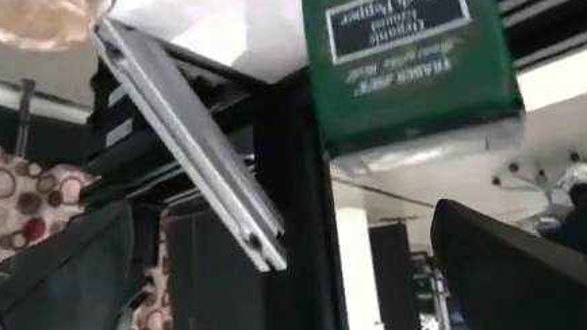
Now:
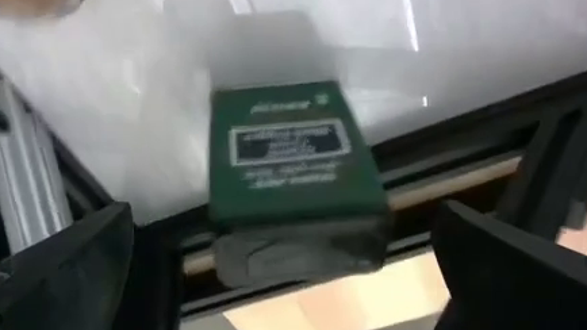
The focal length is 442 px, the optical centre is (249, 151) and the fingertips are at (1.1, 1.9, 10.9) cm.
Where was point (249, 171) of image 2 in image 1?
[352, 69]
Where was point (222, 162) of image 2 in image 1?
[321, 60]
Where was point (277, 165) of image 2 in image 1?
[382, 56]
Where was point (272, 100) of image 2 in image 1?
out of view
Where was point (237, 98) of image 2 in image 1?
out of view
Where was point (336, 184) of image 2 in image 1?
[453, 75]
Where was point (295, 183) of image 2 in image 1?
[405, 79]
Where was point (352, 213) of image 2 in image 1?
[474, 119]
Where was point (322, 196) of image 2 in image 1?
[437, 97]
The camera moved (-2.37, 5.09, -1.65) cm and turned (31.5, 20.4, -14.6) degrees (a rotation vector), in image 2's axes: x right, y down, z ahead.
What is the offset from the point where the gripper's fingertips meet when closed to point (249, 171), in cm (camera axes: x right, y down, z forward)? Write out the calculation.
In image 1: (352, 69)
Lens distortion: small
With the camera's turn undone = (352, 69) rotated by (-31.5, -20.4, 14.6) degrees = (176, 329)
Disparity in y = 329 - 171 = 158 px
Pixels from centre = 329 - 151 = 178 px
Depth = (focal length × move down - pixels from centre × move ahead) / disparity = (442 × 5.09 - 178 × (-1.65)) / 158 = (2249.78 - (-293.7)) / 158 = 2543.48 / 158 = 16.1 cm
Right of the camera = (x - centre x) × depth / focal length = (249 - 249) × 16.1 / 442 = 0.0 cm
Down from the camera = (y - centre y) × depth / focal length = (171 - 151) × 16.1 / 442 = 0.7 cm
From the fingertips = (right, down, depth) - fingertips = (0.0, 0.7, 16.1) - (1.1, 1.9, 10.9) = (-1.1, -1.2, 5.2) cm
Is that point where the fingertips would close? no
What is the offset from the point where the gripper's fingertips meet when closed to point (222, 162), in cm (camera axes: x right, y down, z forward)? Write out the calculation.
In image 1: (321, 60)
Lens distortion: small
With the camera's turn undone = (321, 60) rotated by (-31.5, -20.4, 14.6) degrees = (148, 312)
Disparity in y = 312 - 162 = 150 px
Pixels from centre = 312 - 151 = 161 px
Depth = (focal length × move down - pixels from centre × move ahead) / disparity = (442 × 5.09 - 161 × (-1.65)) / 150 = (2249.78 - (-265.65)) / 150 = 2515.43 / 150 = 16.8 cm
Right of the camera = (x - centre x) × depth / focal length = (222 - 249) × 16.8 / 442 = -1.0 cm
Down from the camera = (y - centre y) × depth / focal length = (162 - 151) × 16.8 / 442 = 0.4 cm
From the fingertips = (right, down, depth) - fingertips = (-1.0, 0.4, 16.8) - (1.1, 1.9, 10.9) = (-2.1, -1.5, 5.9) cm
Is that point where the fingertips would close? no
